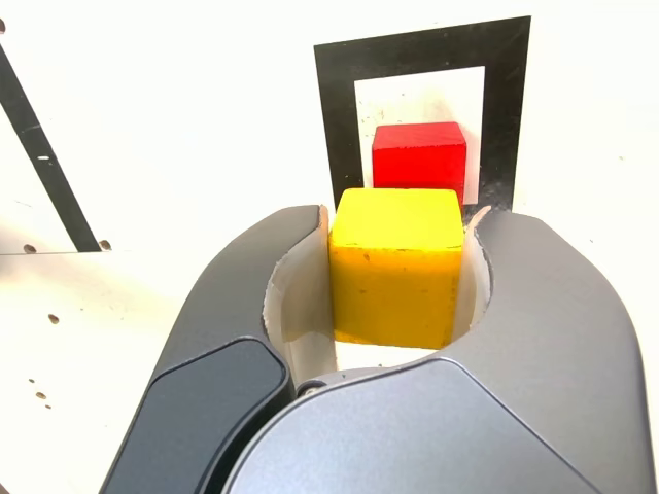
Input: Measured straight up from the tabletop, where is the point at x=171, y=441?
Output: 0.180 m
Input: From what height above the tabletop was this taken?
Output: 0.212 m
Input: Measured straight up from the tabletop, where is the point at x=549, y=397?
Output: 0.171 m
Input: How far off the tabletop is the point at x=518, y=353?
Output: 0.163 m
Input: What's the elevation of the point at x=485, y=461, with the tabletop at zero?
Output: 0.180 m
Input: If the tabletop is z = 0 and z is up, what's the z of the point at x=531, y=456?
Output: 0.179 m
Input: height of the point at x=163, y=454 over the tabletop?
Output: 0.181 m
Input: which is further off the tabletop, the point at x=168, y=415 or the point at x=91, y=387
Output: the point at x=168, y=415
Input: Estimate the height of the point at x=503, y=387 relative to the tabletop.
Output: 0.169 m
